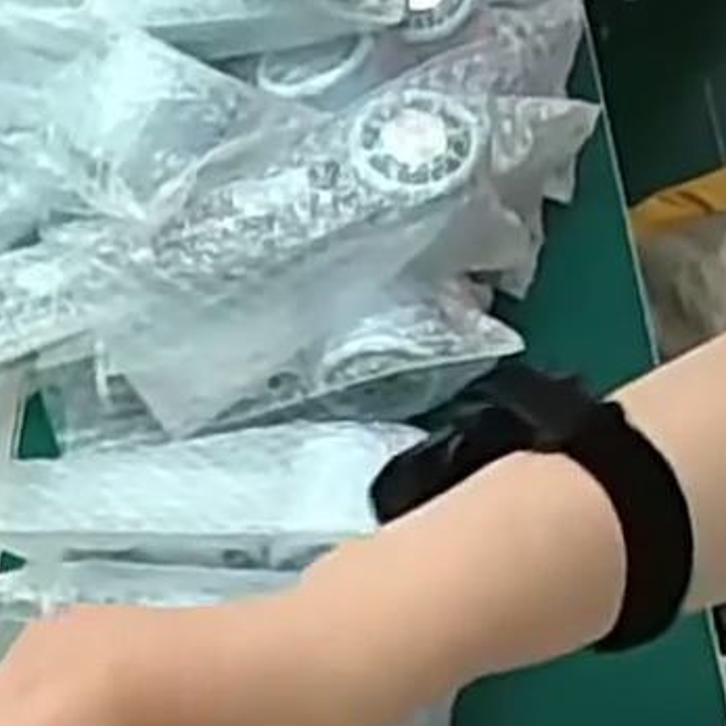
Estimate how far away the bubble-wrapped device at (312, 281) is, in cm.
66.2
